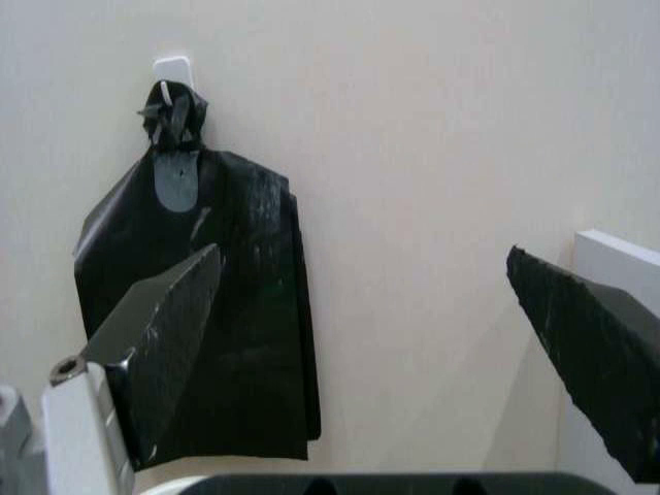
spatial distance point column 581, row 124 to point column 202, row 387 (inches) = 24
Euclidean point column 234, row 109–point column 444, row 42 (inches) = 12
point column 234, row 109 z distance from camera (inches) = 18
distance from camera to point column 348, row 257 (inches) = 20
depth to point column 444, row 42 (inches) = 18
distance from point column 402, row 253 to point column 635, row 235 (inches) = 14
